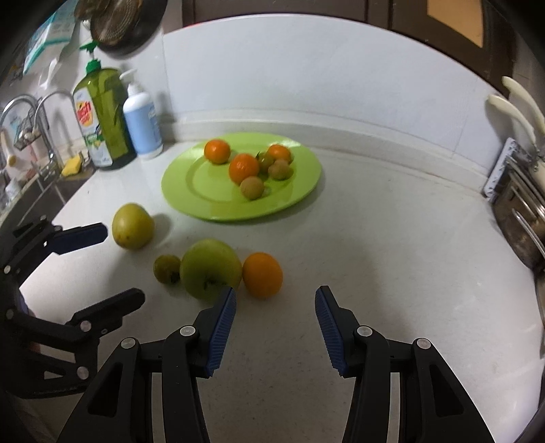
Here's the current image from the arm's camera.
[request] When the orange located at (262, 271) is moved to the lime-green plate located at (197, 188), is the motion up or down in the image?
[reply] Up
[request] Would a robot that picked up the lime-green plate located at (197, 188) and carried it to the green apple need to move it farther from the camera or closer to the camera?
[reply] Closer
[request] For the green apple to reach the lime-green plate located at (197, 188), which vertical direction in the image does it need to move?
[reply] Up
[request] Hey, can you tell me if the orange located at (262, 271) is narrower than 2 cm?
[reply] Nope
[request] The lime-green plate located at (197, 188) is fixed. To meet it, should the orange located at (262, 271) go farther from the camera or closer to the camera? Reply with one of those two words.
[reply] Farther
